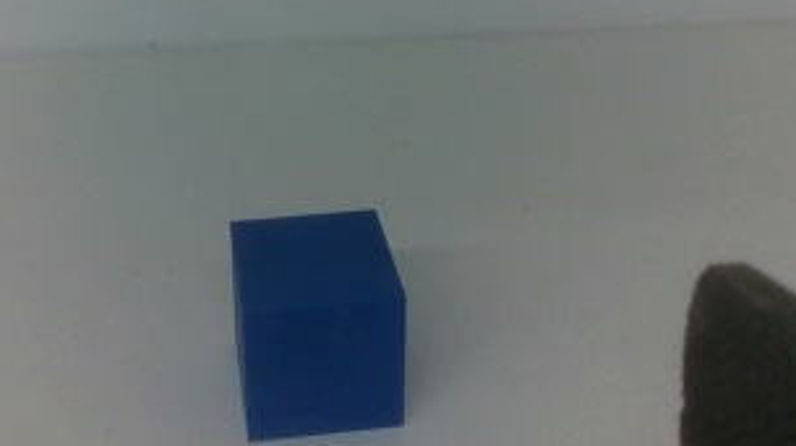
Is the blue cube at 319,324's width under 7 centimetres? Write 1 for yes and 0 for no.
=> 1
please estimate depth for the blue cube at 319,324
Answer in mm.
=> 355
